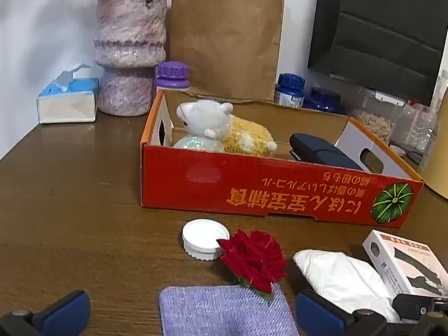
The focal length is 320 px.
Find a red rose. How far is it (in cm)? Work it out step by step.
Location: (256, 259)
Endpoints: (234, 234), (276, 280)
Apparent size = √((276 − 234)² + (280 − 234)²) = 62 px
Physical size ≈ 4.9 cm
Distance from the camera = focal length × physical size / apparent size = 320 × 4.9 / 62 = 25.3 cm
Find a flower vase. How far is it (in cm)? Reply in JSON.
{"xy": [131, 14], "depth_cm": 43.3}
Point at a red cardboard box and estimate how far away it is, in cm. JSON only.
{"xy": [177, 180], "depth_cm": 30.2}
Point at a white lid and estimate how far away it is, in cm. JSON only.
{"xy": [201, 234], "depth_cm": 27.5}
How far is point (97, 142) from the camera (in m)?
0.448
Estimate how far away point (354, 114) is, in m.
0.562
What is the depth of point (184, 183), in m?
0.304
